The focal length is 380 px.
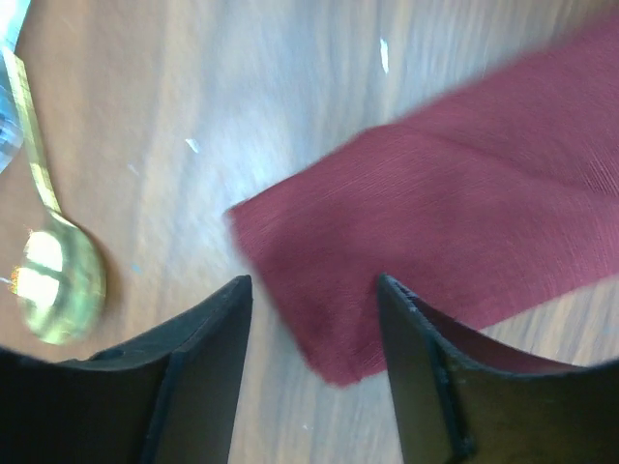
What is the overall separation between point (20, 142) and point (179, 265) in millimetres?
91

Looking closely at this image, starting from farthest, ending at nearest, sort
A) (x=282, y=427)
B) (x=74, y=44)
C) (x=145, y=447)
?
(x=282, y=427), (x=74, y=44), (x=145, y=447)

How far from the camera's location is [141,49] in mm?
159

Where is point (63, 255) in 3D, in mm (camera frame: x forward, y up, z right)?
(169, -8, -114)

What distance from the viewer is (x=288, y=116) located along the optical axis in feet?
0.521

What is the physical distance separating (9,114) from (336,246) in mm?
158

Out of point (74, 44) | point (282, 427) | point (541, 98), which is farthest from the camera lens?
point (282, 427)

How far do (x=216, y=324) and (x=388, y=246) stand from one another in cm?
8.4

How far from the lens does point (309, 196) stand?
0.163 meters

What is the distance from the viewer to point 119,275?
0.182 m

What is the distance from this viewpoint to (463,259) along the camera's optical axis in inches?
6.13

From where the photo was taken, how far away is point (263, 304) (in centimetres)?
17.7

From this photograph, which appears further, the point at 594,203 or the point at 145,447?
the point at 594,203

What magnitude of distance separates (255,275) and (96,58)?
0.383 ft

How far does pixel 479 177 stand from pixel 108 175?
0.160 metres

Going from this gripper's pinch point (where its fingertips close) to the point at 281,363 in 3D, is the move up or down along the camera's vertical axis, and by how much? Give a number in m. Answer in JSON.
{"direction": "down", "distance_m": 0.043}

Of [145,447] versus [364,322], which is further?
[364,322]

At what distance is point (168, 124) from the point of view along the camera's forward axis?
0.539 ft

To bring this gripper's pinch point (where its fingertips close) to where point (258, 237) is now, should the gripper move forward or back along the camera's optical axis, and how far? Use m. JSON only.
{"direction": "forward", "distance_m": 0.020}

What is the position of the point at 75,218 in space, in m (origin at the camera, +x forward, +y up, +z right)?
(0.178, 0.009, -0.114)

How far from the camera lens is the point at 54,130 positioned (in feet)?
0.557

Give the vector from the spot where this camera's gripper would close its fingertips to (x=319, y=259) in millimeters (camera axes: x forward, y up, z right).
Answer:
(18, 8, 2)

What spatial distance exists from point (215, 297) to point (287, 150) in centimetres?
7.3

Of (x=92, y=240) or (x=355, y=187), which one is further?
(x=92, y=240)

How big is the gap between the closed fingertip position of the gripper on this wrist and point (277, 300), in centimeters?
3.2

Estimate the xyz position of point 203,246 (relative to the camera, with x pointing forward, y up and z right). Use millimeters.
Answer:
(174, -4, -52)

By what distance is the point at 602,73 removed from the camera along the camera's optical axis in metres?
0.136
